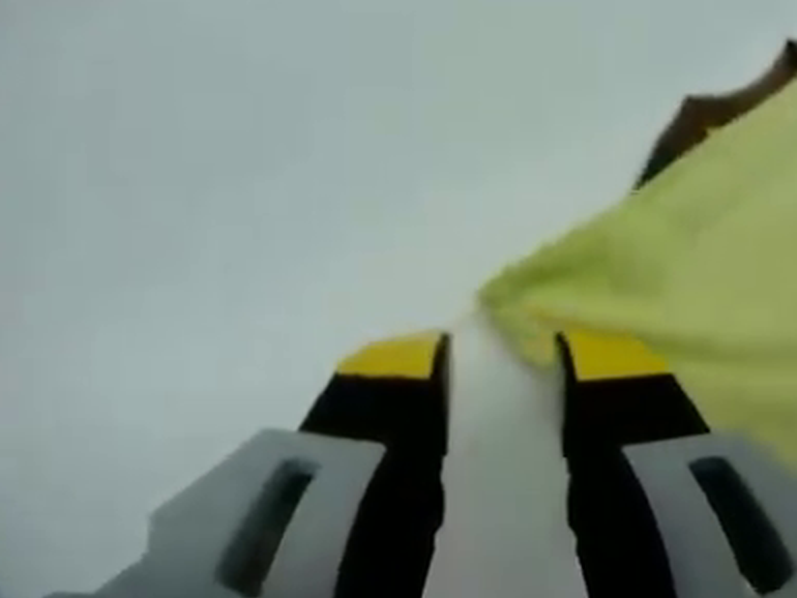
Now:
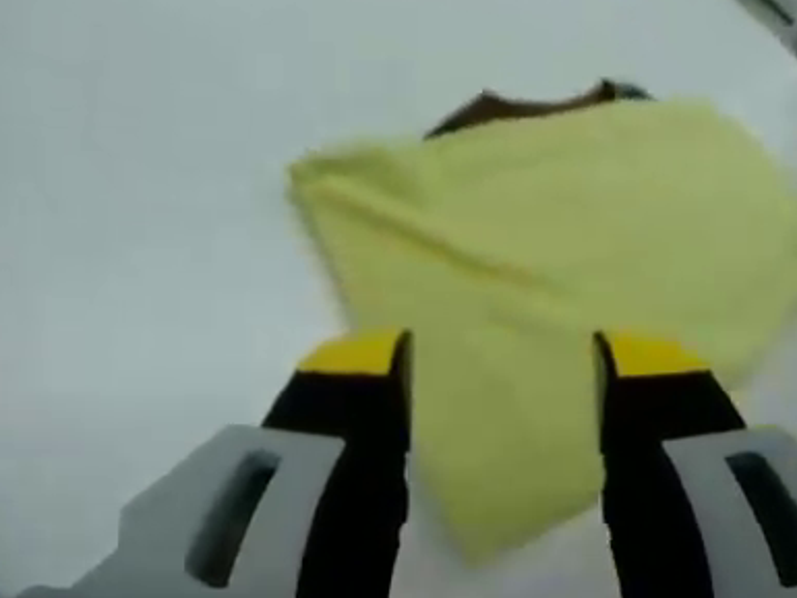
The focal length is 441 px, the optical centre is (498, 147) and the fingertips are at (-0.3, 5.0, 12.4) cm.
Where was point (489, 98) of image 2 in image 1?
[694, 100]
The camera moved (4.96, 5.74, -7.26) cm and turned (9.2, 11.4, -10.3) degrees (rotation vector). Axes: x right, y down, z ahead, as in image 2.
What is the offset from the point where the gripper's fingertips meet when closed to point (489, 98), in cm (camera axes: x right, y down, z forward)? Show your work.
Match in image 1: (694, 100)
Lens distortion: small
With the camera's turn undone = (694, 100) rotated by (-9.2, -11.4, 10.3) degrees = (595, 198)
Parallax in x = 595 - 489 = 106 px
Pixels from centre = 595 - 498 = 97 px
Depth = (focal length * move right - pixels from centre * move ahead) / parallax = (441 * 4.96 - 97 * (-7.26)) / 106 = (2187.36 - (-704.22)) / 106 = 2891.58 / 106 = 27.3 cm
Right of the camera = (x - centre x) * depth / focal length = (489 - 498) * 27.3 / 441 = -0.6 cm
Down from the camera = (y - centre y) * depth / focal length = (98 - 147) * 27.3 / 441 = -3.0 cm
From the fingertips = (right, down, depth) - fingertips = (-0.6, -3.0, 27.3) - (-0.3, 5.0, 12.4) = (-0.3, -8.0, 14.9) cm
Would the fingertips close on that exact spot? no
